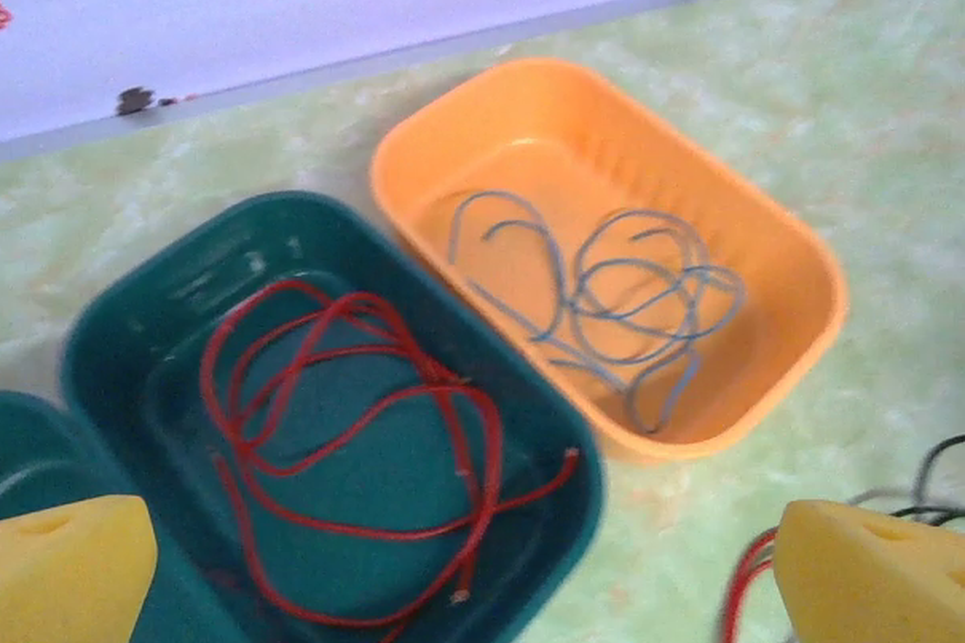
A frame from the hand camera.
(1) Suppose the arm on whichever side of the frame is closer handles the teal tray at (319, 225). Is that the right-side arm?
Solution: No.
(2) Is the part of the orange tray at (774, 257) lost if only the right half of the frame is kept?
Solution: No.
